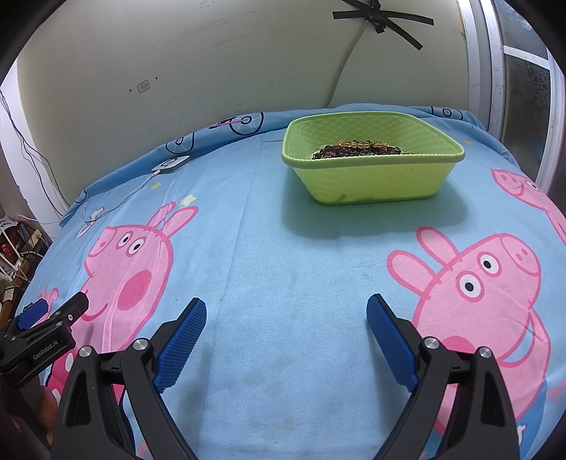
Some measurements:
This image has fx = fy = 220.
The z-distance from the camera to the light blue Peppa Pig bedsheet at pixel (283, 283) is 14.7 centimetres.
The camera is separated from the spot at pixel (381, 382) by 8.8 centimetres.
Of the two, the spot at pixel (132, 138) and the lime-green plastic basket at pixel (371, 176), the farther is the spot at pixel (132, 138).
The camera sees the spot at pixel (116, 167) at a depth of 43.6 centimetres.
